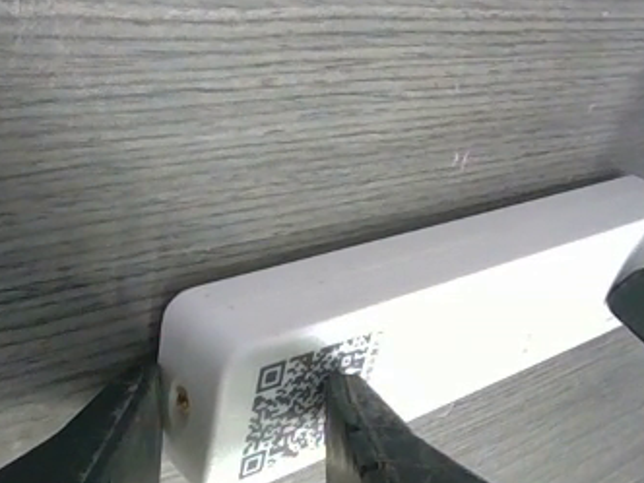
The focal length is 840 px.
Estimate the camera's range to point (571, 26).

Point (571, 26) sits about 181 mm away.

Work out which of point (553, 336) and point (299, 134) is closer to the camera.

Pretty sure it's point (299, 134).

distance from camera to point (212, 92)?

Roughly 127 mm.

